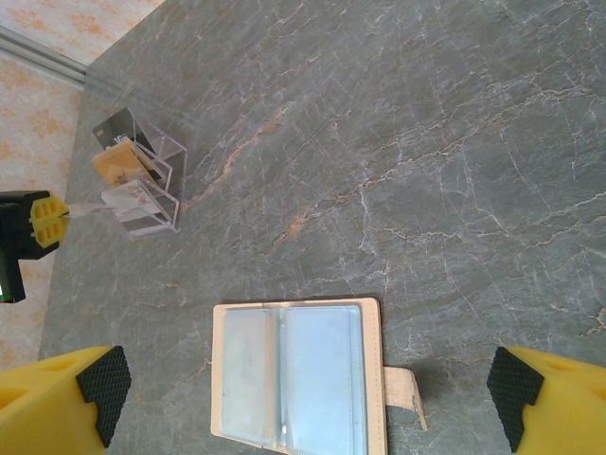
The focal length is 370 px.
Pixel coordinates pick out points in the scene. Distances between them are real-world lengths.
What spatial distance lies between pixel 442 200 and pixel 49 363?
0.657 feet

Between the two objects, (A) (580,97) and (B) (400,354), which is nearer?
(A) (580,97)

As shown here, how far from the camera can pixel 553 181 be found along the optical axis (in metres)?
0.18

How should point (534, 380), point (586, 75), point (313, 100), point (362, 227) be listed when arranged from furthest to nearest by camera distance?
point (313, 100)
point (362, 227)
point (586, 75)
point (534, 380)

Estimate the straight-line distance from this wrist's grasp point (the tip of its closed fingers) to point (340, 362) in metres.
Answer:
0.15

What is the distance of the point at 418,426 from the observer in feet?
0.68

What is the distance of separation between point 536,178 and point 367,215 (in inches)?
3.93

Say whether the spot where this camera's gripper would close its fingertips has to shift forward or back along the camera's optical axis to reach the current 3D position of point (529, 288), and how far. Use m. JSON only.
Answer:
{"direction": "forward", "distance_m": 0.090}

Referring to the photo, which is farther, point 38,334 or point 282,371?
point 38,334

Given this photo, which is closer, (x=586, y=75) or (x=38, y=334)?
(x=586, y=75)

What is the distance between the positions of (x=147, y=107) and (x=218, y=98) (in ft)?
0.53

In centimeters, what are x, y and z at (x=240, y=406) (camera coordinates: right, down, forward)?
(-5.1, 13.9, 28.2)

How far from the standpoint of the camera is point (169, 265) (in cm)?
39.6

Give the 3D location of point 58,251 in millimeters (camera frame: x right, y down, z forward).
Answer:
(-422, 46, 623)

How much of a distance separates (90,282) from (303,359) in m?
0.40

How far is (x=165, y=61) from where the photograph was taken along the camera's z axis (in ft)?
1.59

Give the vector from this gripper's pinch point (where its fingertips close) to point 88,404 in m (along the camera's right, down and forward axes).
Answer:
(-0.047, 0.003, -0.015)

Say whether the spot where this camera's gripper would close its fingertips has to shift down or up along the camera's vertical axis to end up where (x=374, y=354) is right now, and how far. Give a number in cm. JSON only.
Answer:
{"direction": "down", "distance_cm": 4.4}

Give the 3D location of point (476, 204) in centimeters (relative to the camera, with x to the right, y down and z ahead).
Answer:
(9.5, -1.1, 20.7)

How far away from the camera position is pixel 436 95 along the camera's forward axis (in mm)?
233

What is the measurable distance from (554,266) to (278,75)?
10.36 inches

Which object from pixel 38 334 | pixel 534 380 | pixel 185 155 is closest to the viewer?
pixel 534 380

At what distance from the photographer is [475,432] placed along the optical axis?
18.8 cm

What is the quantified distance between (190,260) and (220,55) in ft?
0.73

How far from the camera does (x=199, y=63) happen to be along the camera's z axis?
426 millimetres

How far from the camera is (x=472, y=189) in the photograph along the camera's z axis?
0.21m

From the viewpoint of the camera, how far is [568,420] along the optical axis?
0.219 ft
